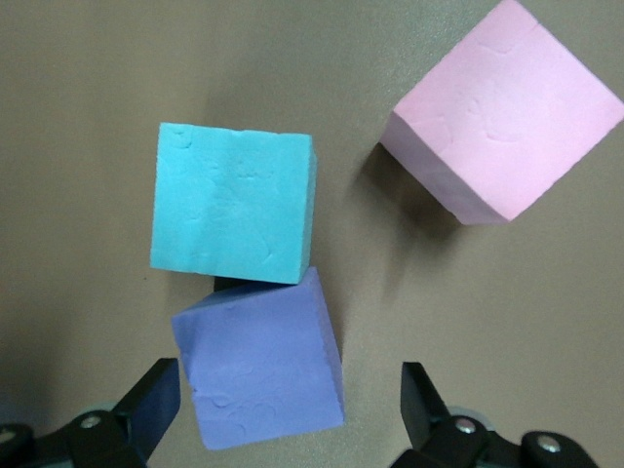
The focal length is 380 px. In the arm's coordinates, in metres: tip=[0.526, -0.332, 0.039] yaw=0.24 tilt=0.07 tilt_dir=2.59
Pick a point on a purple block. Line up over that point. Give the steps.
Purple block: at (258, 348)
Spot straight below the gripper: (291, 381)
Offset right in the picture ~ -0.011 m
Offset up in the picture ~ 0.018 m
Picture right, in the arm's axes = (cos(yaw), sin(yaw)) = (cos(0.24), sin(0.24)) = (0.971, 0.238)
Picture up, in the arm's axes = (-sin(yaw), cos(yaw)) = (-0.238, 0.971)
Move = offset right * picture right + offset up * picture up = -0.011 * (0.971, 0.238) + 0.018 * (-0.238, 0.971) = (-0.015, 0.015) m
New position = tip + move = (0.526, -0.332) + (-0.015, 0.015) = (0.511, -0.317) m
Length of the move = sqrt((-0.015)**2 + 0.015**2) = 0.021 m
Lined up already (within 0.02 m)? 0.021 >= 0.02, so no
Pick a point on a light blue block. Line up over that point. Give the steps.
Light blue block: at (235, 200)
Spot straight below the gripper: (291, 381)
Offset right in the picture ~ -0.019 m
Offset up in the picture ~ 0.078 m
Picture right, in the arm's axes = (cos(yaw), sin(yaw)) = (cos(0.24), sin(0.24)) = (0.971, 0.238)
Picture up, in the arm's axes = (-sin(yaw), cos(yaw)) = (-0.238, 0.971)
Move = offset right * picture right + offset up * picture up = -0.019 * (0.971, 0.238) + 0.078 * (-0.238, 0.971) = (-0.037, 0.071) m
New position = tip + move = (0.526, -0.332) + (-0.037, 0.071) = (0.489, -0.261) m
Length of the move = sqrt((-0.037)**2 + 0.071**2) = 0.080 m
Lined up already (within 0.02 m)? 0.080 >= 0.02, so no
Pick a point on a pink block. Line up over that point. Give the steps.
Pink block: at (510, 111)
Spot straight below the gripper: (291, 381)
Offset right in the picture ~ 0.087 m
Offset up in the picture ~ 0.109 m
Picture right, in the arm's axes = (cos(yaw), sin(yaw)) = (cos(0.24), sin(0.24)) = (0.971, 0.238)
Picture up, in the arm's axes = (-sin(yaw), cos(yaw)) = (-0.238, 0.971)
Move = offset right * picture right + offset up * picture up = 0.087 * (0.971, 0.238) + 0.109 * (-0.238, 0.971) = (0.059, 0.127) m
New position = tip + move = (0.526, -0.332) + (0.059, 0.127) = (0.585, -0.205) m
Length of the move = sqrt(0.059**2 + 0.127**2) = 0.140 m
Lined up already (within 0.02 m)? 0.140 >= 0.02, so no
